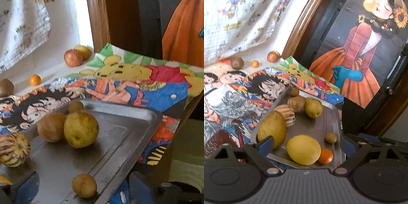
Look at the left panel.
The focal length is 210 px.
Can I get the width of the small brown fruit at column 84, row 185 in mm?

It measures about 28mm.

